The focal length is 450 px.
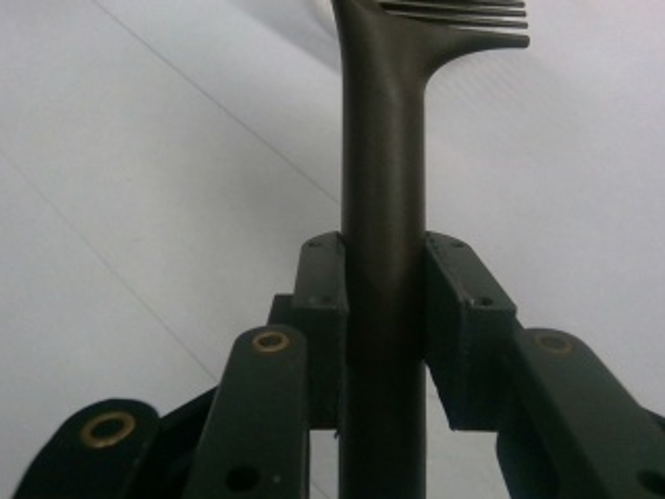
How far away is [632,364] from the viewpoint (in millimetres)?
188

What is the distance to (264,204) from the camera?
210 millimetres

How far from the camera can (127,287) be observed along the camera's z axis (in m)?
0.188

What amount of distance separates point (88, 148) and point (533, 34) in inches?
10.31

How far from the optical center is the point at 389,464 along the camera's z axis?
0.084m

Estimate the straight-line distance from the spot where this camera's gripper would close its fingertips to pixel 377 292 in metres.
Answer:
0.028

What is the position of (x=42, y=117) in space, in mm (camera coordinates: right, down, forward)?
(-142, -65, 223)

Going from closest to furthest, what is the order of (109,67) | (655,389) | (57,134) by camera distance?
1. (655,389)
2. (57,134)
3. (109,67)

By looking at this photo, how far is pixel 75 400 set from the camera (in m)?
0.168

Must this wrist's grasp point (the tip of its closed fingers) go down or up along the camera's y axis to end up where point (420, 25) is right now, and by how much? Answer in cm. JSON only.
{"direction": "up", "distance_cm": 4.9}

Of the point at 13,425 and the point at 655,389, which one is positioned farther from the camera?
the point at 655,389

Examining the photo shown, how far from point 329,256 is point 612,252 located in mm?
185

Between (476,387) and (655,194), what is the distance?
8.55 inches

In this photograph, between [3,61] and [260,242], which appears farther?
[3,61]

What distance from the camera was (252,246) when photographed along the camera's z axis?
0.656 ft

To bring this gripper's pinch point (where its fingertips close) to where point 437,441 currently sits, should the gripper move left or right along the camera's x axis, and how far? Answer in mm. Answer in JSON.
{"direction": "right", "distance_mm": 29}

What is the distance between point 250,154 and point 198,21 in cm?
10.0

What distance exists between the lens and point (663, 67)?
0.271 meters

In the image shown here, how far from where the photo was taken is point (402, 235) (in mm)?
82

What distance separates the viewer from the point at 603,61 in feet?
0.885

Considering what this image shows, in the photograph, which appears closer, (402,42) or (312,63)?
(402,42)

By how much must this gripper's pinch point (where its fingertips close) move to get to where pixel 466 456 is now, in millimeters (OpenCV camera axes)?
(40, 71, 56)

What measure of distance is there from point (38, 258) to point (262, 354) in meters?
0.168

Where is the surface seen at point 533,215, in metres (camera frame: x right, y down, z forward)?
(0.097, -0.017, 0.217)

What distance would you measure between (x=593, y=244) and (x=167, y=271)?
19.5cm

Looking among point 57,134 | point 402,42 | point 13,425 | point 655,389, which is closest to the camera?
point 402,42

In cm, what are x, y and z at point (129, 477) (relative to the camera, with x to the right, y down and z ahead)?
(-2.3, 2.6, 5.2)
